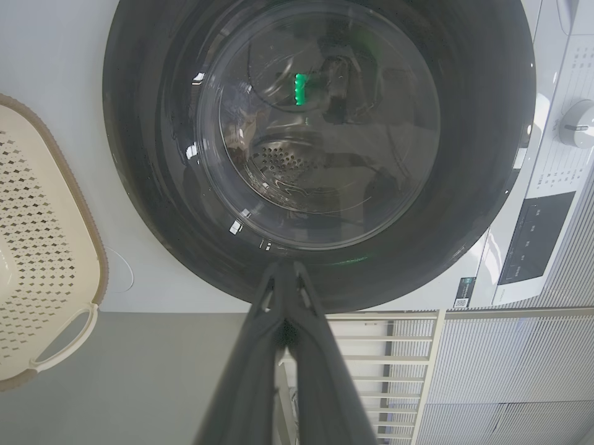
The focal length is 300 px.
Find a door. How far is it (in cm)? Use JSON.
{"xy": [318, 272], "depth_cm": 43.8}
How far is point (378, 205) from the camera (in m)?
0.410
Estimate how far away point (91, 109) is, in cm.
38.1
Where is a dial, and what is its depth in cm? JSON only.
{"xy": [581, 123], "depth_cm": 34.9}
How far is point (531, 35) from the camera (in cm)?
31.4
